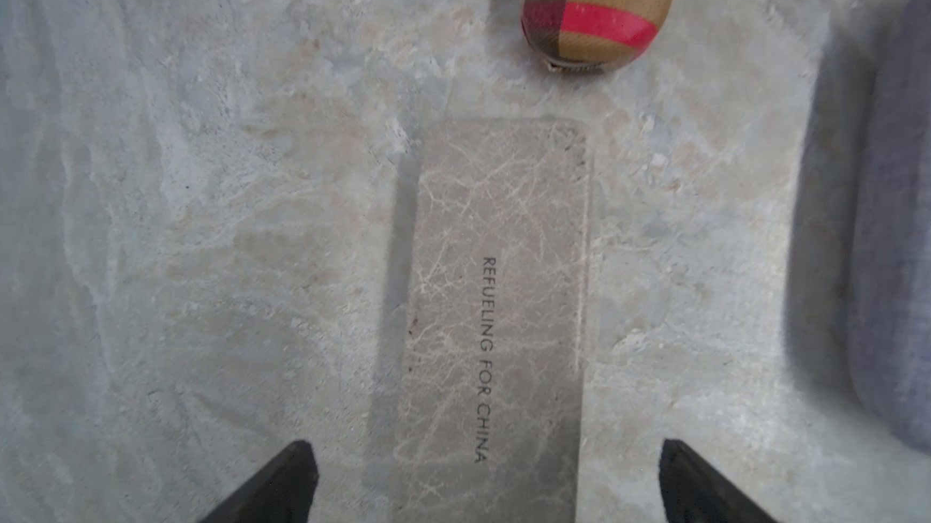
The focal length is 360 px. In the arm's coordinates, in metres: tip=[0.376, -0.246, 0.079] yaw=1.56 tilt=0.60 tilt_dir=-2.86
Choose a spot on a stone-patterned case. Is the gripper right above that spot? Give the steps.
Stone-patterned case: at (501, 285)
Where the gripper would land: (507, 415)
Gap right in the image ≈ -0.002 m
Gap up in the image ≈ 0.042 m
Image right, in the arm's axes = (cos(yaw), sin(yaw)) = (cos(1.56), sin(1.56)) = (0.011, 1.000)
Image up, in the arm's axes = (-sin(yaw), cos(yaw)) = (-1.000, 0.011)
Move = gap right * image right + gap up * image up = -0.002 * (0.011, 1.000) + 0.042 * (-1.000, 0.011) = (-0.042, -0.002) m
New position = tip + move = (0.376, -0.246) + (-0.042, -0.002) = (0.334, -0.248) m
Distance to move = sqrt((-0.042)^2 + (-0.002)^2) = 0.042 m
Lined up (within 0.02 m)? 0.042 >= 0.02, so no
